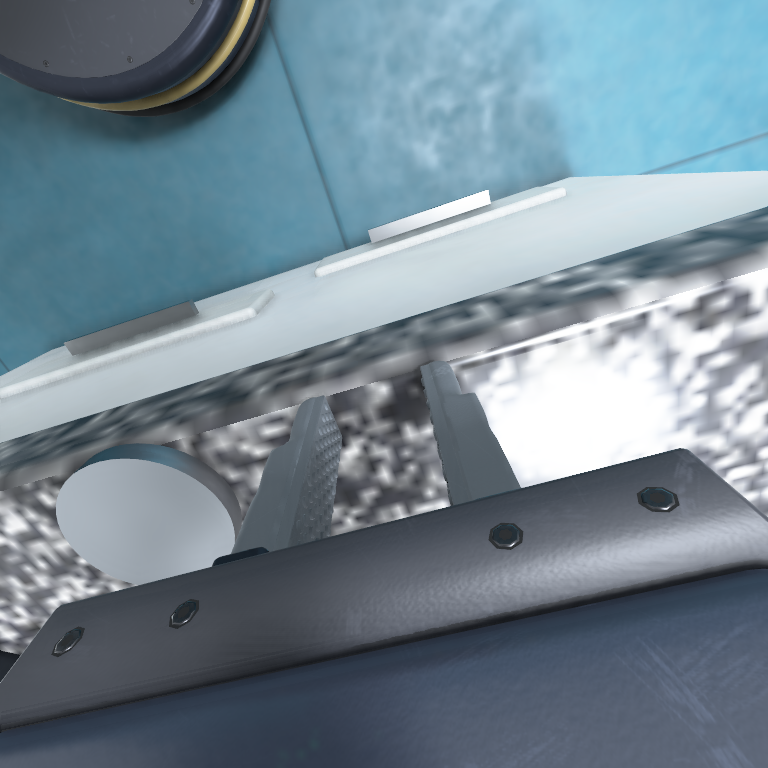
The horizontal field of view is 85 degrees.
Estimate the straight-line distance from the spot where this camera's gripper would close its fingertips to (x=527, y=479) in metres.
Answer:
0.072

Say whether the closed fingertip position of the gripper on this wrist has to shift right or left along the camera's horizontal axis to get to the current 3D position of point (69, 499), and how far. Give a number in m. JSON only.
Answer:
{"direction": "left", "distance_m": 0.121}

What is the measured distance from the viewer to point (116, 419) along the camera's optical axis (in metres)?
0.194

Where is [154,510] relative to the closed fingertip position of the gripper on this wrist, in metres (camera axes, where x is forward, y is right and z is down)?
(0.009, -0.090, 0.043)

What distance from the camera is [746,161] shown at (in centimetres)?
94.3

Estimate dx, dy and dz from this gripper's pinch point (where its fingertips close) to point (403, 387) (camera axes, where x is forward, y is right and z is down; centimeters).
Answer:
(-0.2, 0.9, -0.6)

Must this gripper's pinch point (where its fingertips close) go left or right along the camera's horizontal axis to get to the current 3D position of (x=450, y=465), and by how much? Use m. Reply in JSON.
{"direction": "right", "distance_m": 0.017}

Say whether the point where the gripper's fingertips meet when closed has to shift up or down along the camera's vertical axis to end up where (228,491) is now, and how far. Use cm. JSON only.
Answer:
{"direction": "down", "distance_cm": 3.7}

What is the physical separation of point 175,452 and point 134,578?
67 mm

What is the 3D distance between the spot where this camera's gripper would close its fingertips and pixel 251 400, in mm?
51

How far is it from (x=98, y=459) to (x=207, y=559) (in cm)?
6.0

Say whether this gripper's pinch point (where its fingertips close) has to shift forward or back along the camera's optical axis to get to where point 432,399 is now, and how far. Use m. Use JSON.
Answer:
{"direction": "back", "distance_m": 0.031}

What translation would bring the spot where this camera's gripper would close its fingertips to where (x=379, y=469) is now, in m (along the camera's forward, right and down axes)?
(0.014, 0.000, 0.028)

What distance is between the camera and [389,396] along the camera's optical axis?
15.5 cm

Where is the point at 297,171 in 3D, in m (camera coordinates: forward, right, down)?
(0.938, -0.196, -0.482)

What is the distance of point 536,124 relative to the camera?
906 mm

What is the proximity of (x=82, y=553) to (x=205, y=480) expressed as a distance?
6.7 centimetres

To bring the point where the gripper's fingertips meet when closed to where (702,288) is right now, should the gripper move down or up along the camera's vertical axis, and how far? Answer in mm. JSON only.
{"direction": "up", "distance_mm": 39}

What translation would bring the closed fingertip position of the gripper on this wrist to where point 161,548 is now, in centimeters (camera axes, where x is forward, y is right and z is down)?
(1.8, -9.2, 6.2)

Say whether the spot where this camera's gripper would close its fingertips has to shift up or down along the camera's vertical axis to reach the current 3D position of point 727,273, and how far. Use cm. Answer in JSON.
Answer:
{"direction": "up", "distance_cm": 4.4}
